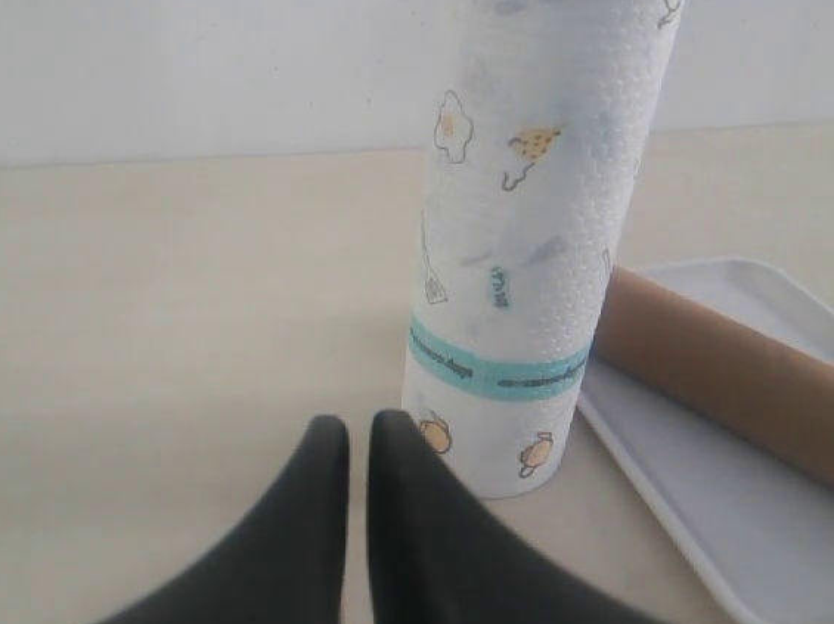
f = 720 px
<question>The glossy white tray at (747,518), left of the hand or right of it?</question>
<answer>right</answer>
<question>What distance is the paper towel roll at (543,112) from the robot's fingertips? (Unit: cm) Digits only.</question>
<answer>16.5</answer>
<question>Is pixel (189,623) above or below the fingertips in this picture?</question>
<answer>below</answer>
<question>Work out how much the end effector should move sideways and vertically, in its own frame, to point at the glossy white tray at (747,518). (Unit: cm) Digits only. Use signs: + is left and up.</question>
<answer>-17.3, -13.4</answer>
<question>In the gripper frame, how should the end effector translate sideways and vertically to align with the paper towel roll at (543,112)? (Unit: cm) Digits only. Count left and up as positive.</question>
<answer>-5.9, 4.7</answer>
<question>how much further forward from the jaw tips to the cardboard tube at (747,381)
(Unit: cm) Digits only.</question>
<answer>21.4</answer>
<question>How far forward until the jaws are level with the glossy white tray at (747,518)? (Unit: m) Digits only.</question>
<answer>0.174</answer>
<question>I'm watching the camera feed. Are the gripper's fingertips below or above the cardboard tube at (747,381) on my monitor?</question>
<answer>below</answer>
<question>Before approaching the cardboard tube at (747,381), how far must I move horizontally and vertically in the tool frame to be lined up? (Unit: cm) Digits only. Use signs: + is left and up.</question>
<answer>-18.4, -8.5</answer>
